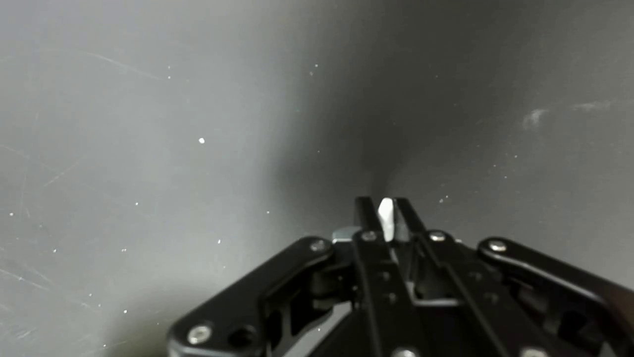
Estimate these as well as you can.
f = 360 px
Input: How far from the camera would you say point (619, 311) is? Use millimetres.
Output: Approximately 91 millimetres.
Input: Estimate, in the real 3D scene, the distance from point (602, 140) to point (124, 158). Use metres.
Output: Approximately 0.277 metres.
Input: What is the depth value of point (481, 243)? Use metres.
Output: Approximately 0.125 metres.
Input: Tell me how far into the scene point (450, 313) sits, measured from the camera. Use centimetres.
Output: Approximately 9.3 centimetres.
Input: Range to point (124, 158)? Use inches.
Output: Approximately 7.7 inches.
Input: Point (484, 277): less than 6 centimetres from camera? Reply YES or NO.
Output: NO.
